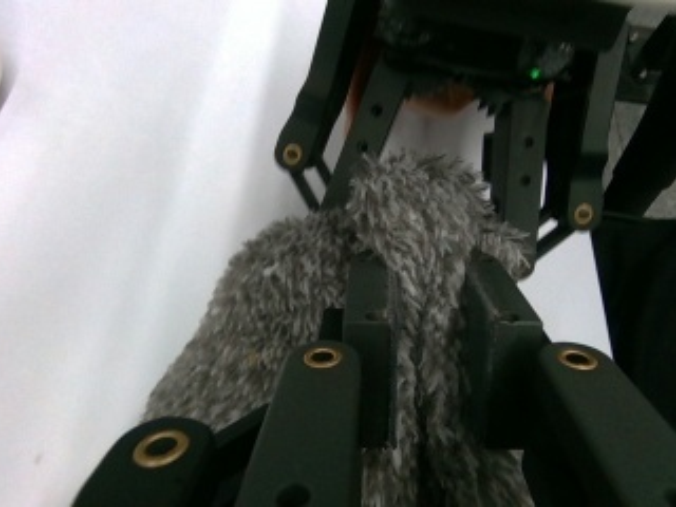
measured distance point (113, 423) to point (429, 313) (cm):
13
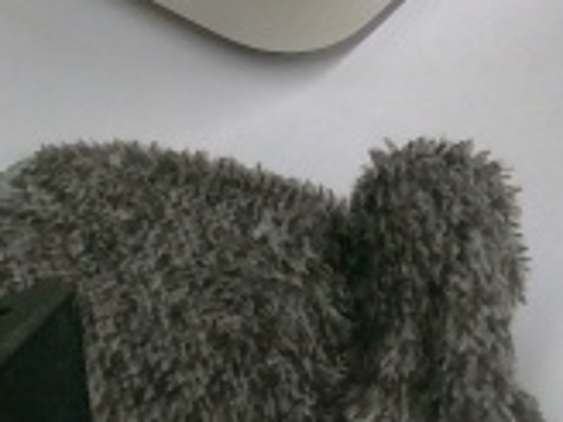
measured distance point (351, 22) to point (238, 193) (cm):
8
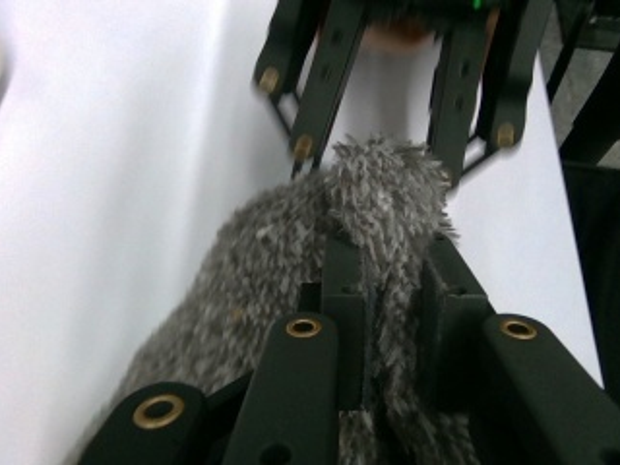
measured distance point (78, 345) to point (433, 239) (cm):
15
